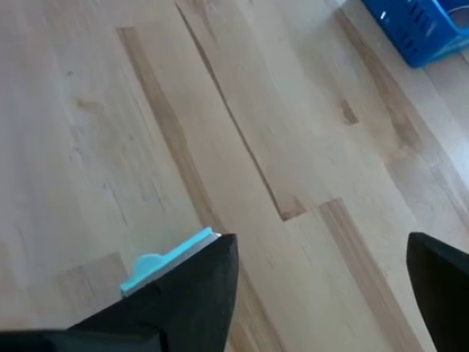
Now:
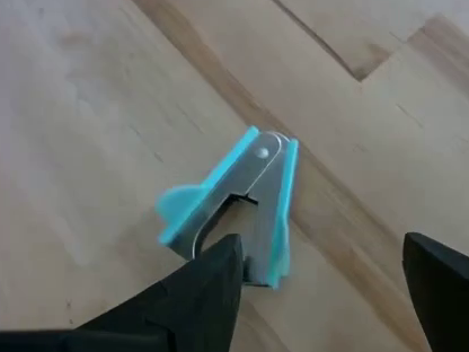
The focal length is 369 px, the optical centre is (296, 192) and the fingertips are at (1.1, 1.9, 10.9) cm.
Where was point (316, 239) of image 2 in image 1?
[231, 334]
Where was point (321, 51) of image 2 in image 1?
[266, 193]
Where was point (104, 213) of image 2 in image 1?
[60, 249]
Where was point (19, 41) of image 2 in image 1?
[40, 86]
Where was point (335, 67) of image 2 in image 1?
[271, 206]
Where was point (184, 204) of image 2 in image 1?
[149, 266]
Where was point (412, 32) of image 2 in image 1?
[321, 202]
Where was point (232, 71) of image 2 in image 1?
[203, 181]
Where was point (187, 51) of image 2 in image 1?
[176, 153]
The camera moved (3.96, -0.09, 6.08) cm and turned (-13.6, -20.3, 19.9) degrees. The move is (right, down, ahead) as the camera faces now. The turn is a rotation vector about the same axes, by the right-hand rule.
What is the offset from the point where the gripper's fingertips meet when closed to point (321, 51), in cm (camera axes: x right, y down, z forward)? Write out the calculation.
Same point in image 1: (266, 193)
Lens distortion: small
With the camera's turn undone = (266, 193) rotated by (13.6, 20.3, -19.9) degrees = (384, 90)
Shift in x = 384 - 321 = 63 px
Pixels from centre = 384 - 296 = 88 px
Depth = (focal length * move right - pixels from centre * move ahead) / shift = (369 * 3.96 - 88 * 6.08) / 63 = (1461.24 - 535.04) / 63 = 926.2 / 63 = 14.7 cm
Right of the camera = (x - centre x) * depth / focal length = (321 - 296) * 14.7 / 369 = 1.0 cm
Down from the camera = (y - centre y) * depth / focal length = (51 - 192) * 14.7 / 369 = -5.6 cm
From the fingertips = (right, down, depth) - fingertips = (1.0, -5.6, 14.7) - (1.1, 1.9, 10.9) = (-0.1, -7.5, 3.8) cm
Is that point where the fingertips would close? no
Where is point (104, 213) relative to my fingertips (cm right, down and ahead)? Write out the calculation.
Same point in image 1: (60, 249)
Lens distortion: small
With the camera's turn undone = (60, 249) rotated by (13.6, 20.3, -19.9) degrees = (231, 205)
Shift in x = 231 - 104 = 127 px
Pixels from centre = 231 - 296 = -65 px
Depth = (focal length * move right - pixels from centre * move ahead) / shift = (369 * 3.96 - (-65) * 6.08) / 127 = (1461.24 - (-395.2)) / 127 = 1856.44 / 127 = 14.6 cm
Right of the camera = (x - centre x) * depth / focal length = (104 - 296) * 14.6 / 369 = -7.6 cm
Down from the camera = (y - centre y) * depth / focal length = (213 - 192) * 14.6 / 369 = 0.8 cm
From the fingertips = (right, down, depth) - fingertips = (-7.6, 0.8, 14.6) - (1.1, 1.9, 10.9) = (-8.7, -1.1, 3.7) cm
Is that point where the fingertips would close? no
